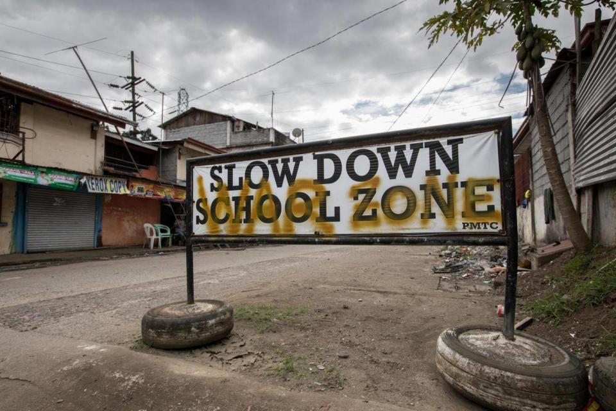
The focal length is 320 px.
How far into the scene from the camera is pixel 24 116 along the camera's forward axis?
38.9ft

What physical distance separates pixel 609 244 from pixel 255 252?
1221 cm

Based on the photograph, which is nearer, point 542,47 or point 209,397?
point 209,397

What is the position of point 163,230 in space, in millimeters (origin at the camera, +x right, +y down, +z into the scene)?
(-7957, 1358, 17812)

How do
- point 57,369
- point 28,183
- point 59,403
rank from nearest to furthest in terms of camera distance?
point 59,403 < point 57,369 < point 28,183

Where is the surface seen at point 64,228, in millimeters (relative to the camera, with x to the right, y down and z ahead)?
(-9779, 915, 13008)

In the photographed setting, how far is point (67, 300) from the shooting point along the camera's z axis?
5.08 meters

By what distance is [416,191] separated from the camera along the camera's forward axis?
2.71 meters

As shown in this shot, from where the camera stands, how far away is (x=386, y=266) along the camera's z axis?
8383 mm

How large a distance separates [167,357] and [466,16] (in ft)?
16.5

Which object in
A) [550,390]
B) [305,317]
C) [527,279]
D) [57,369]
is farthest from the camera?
[527,279]

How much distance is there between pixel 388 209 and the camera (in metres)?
2.79

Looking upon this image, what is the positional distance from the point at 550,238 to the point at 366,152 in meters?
7.30

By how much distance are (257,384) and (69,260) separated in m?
11.8

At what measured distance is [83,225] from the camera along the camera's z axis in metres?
13.7

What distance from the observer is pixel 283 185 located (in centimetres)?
323

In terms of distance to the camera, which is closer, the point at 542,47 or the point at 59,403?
the point at 59,403

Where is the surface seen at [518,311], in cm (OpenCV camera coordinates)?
(262, 131, 402)

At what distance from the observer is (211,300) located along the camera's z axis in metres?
3.45

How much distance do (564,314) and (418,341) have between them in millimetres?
1593

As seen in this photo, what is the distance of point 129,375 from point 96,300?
340cm

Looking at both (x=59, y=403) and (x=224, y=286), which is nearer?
(x=59, y=403)

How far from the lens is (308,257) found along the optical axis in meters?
11.3
